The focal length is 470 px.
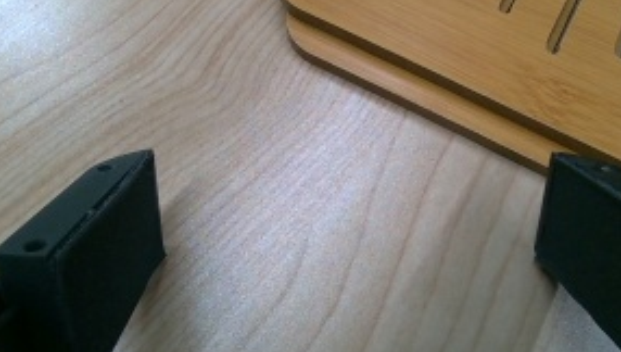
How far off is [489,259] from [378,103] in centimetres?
4.4

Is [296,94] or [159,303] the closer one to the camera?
[159,303]

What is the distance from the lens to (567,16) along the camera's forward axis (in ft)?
0.40

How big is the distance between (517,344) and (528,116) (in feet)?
0.16

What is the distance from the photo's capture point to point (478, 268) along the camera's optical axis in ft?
0.33

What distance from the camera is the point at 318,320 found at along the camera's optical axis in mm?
95

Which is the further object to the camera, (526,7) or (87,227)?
(526,7)

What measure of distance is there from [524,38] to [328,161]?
5.9 cm

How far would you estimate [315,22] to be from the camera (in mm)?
120

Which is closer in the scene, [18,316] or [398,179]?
[18,316]

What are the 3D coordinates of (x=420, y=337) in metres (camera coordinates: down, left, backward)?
(0.032, -0.021, -0.094)

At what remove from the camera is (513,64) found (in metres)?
0.11

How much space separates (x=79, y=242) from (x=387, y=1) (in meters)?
0.09

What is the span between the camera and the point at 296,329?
94 millimetres

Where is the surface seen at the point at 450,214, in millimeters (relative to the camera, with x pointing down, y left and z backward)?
(8, -31, -104)

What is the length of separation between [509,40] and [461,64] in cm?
1.5

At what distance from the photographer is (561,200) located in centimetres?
8.1

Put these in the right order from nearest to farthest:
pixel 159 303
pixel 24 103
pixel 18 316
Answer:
pixel 18 316
pixel 159 303
pixel 24 103

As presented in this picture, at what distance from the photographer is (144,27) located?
12.8cm

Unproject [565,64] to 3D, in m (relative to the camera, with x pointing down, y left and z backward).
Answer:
(-0.027, -0.062, -0.113)

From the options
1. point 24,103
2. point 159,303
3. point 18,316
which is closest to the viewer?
point 18,316

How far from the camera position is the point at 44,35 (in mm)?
127
